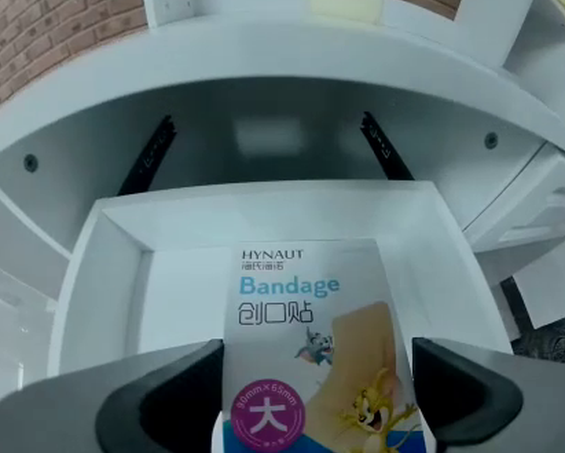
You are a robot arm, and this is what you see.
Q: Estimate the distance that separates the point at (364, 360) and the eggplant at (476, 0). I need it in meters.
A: Not in view.
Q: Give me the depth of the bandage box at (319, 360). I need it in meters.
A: 0.085
